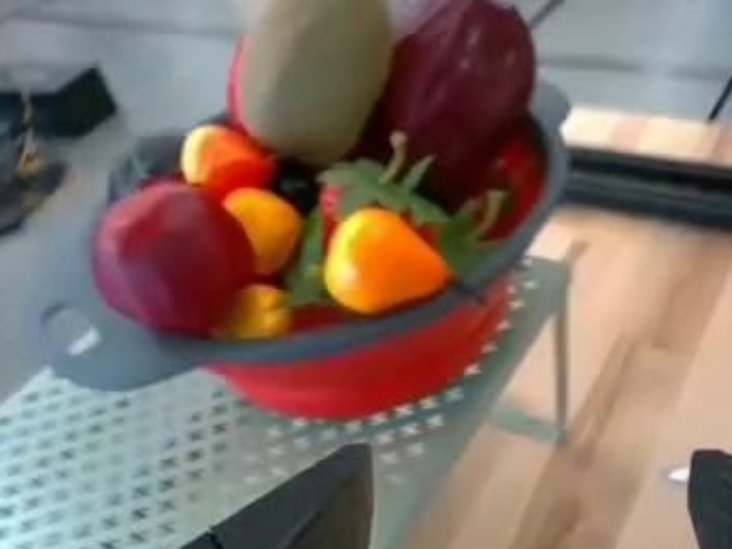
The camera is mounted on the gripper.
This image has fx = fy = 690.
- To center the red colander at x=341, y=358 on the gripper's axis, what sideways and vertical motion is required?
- Left by 5.4 centimeters, then down by 2.5 centimeters
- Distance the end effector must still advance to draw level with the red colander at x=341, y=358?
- 12.2 centimeters
